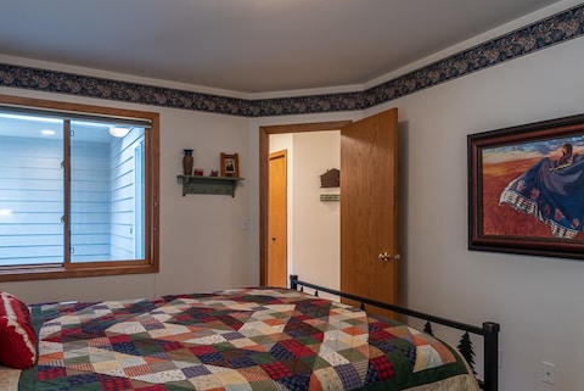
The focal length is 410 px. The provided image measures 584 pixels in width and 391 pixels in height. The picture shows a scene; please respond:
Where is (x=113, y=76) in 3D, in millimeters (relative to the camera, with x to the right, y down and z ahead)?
(-1474, -982, 3387)

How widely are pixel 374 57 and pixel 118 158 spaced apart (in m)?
2.36

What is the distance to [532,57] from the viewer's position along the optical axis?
2.55 metres

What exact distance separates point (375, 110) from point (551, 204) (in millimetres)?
1723

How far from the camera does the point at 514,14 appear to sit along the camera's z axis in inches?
100

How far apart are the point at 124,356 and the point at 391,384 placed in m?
0.92

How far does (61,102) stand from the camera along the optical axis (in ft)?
10.4

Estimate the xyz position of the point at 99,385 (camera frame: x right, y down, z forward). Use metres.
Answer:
(-0.55, 0.54, 1.12)

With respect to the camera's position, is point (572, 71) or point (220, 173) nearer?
point (572, 71)

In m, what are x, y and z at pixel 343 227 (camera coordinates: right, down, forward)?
(0.46, 0.29, 3.72)

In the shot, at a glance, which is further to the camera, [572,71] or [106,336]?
[572,71]

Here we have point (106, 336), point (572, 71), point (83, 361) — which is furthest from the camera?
point (572, 71)

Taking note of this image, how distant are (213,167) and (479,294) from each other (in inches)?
95.0

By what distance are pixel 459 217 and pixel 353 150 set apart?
1.07 meters

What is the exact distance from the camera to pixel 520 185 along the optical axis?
8.33 feet

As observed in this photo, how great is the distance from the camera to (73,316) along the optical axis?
1.88 metres

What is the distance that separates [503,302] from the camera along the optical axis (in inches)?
104

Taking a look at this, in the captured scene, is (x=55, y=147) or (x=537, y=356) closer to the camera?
(x=537, y=356)

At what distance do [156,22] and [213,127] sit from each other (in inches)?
54.9

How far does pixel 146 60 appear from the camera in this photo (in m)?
3.13

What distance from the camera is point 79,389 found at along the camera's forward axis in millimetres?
1095

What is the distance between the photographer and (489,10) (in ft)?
8.19

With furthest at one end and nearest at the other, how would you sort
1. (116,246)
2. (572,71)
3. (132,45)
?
(116,246)
(132,45)
(572,71)
